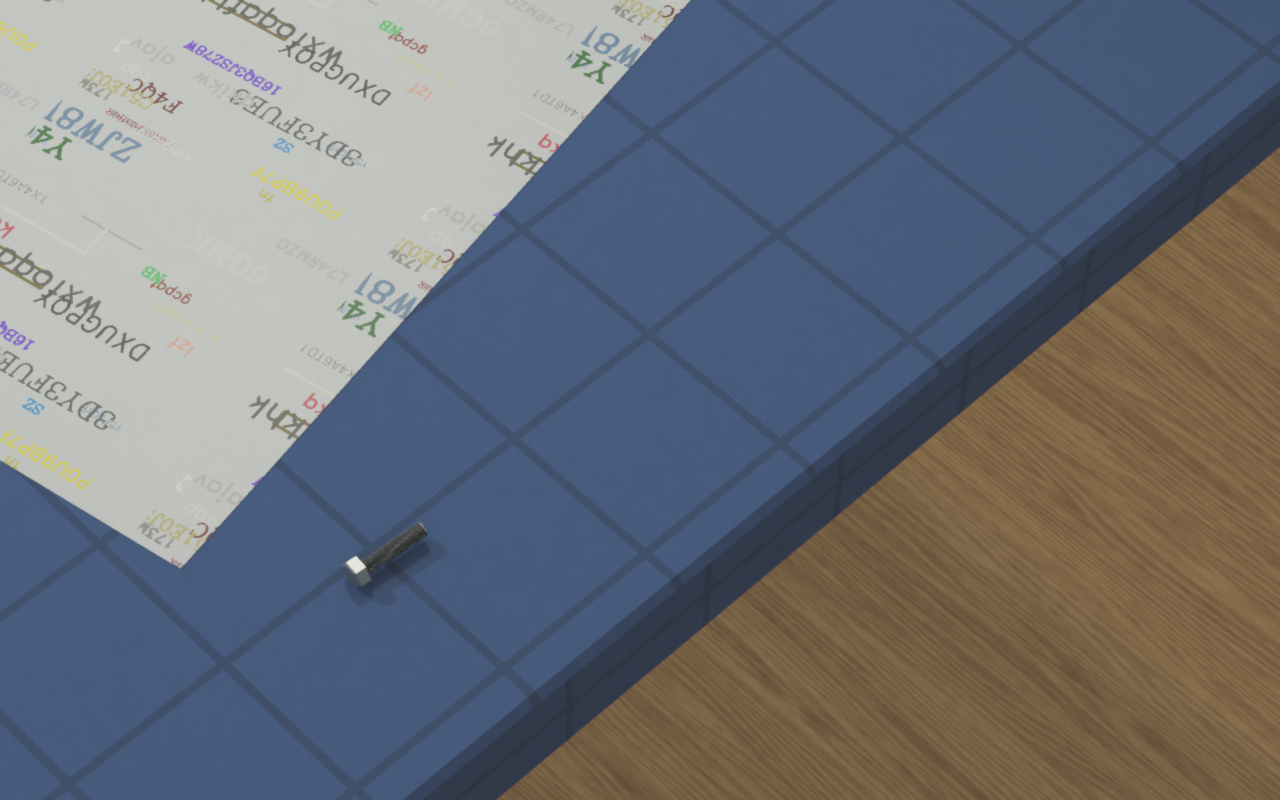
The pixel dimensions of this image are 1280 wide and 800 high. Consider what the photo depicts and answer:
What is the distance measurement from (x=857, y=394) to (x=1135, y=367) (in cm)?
110.7

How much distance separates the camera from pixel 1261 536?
71.24 inches

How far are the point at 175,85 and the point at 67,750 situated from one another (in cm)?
18.7

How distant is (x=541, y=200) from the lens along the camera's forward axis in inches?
32.31

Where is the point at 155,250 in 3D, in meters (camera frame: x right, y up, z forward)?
(-0.115, 0.035, 0.810)

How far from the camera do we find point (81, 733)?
73.4 centimetres

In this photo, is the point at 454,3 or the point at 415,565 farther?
the point at 454,3

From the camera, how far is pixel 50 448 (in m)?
0.78

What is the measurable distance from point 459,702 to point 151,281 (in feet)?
0.45

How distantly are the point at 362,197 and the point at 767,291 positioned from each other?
100 mm

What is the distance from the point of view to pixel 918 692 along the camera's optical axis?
1.75m

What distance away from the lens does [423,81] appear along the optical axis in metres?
0.84

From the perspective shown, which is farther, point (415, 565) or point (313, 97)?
point (313, 97)

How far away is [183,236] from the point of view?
0.81 metres

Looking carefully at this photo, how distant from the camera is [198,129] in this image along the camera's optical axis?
832mm

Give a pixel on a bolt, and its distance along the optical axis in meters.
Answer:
(382, 555), 0.756 meters

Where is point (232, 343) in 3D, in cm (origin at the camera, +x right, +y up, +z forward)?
(-9.5, 1.3, 79.5)

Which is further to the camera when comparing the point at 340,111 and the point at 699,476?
the point at 340,111
